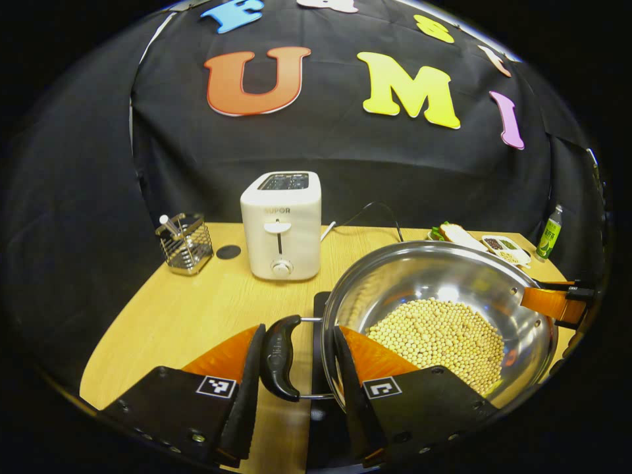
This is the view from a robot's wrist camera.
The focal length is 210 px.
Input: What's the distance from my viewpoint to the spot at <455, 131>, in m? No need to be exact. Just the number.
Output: 0.50
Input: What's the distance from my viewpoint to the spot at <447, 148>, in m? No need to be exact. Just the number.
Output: 0.52
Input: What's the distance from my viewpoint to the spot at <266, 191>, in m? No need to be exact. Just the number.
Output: 0.30
